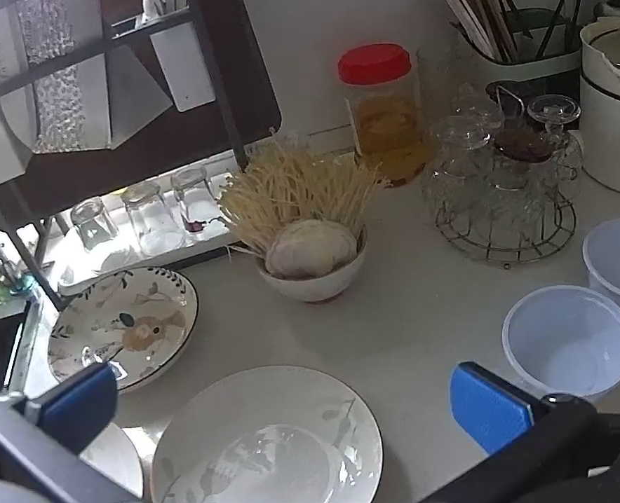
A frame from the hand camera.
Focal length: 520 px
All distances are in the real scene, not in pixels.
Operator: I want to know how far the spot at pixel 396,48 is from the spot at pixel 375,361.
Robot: Around 39.3 cm
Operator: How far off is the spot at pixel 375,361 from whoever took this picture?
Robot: Around 47.4 cm
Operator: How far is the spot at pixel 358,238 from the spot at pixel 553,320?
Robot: Around 20.8 cm
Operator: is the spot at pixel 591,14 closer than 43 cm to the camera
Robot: No
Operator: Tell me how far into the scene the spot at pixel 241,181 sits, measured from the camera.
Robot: Around 53.1 cm
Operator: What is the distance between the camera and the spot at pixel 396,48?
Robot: Around 62.2 cm
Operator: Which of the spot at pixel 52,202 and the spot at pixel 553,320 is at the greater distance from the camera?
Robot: The spot at pixel 52,202
